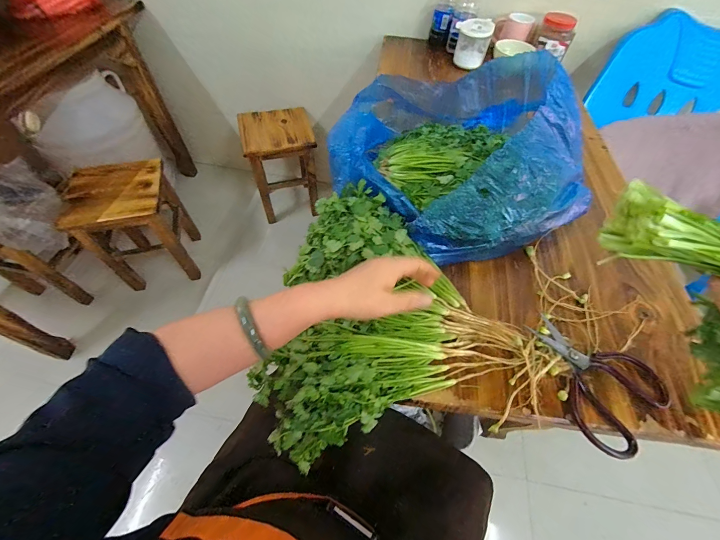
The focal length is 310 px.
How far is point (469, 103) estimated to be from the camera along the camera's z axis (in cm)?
68.1

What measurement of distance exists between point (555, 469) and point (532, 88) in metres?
1.085

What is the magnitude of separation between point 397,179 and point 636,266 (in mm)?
445

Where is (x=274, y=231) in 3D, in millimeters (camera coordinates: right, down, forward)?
(-424, -191, 1541)

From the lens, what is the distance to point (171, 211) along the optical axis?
3.669ft

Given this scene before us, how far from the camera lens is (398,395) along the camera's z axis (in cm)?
38.6

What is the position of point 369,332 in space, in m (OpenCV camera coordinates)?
(0.012, 0.084, 0.415)

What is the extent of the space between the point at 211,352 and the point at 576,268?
0.569 m

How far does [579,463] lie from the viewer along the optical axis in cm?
93.1

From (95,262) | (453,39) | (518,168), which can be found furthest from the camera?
(95,262)

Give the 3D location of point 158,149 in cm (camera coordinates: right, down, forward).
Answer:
(-97.0, -58.3, 149.1)

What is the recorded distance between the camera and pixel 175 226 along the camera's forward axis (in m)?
1.159

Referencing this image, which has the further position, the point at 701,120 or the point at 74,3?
the point at 74,3

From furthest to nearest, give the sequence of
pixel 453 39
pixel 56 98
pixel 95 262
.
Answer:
pixel 95 262, pixel 56 98, pixel 453 39

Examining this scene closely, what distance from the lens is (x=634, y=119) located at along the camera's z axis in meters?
1.038

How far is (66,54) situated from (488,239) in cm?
145.7

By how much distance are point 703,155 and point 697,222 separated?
1122 mm

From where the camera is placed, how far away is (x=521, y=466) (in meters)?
1.047

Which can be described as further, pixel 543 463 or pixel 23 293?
pixel 23 293

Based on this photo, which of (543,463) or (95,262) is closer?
(543,463)

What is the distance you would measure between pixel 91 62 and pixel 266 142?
65.4 cm

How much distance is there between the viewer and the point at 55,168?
1078 millimetres

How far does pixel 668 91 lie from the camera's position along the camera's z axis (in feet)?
3.164
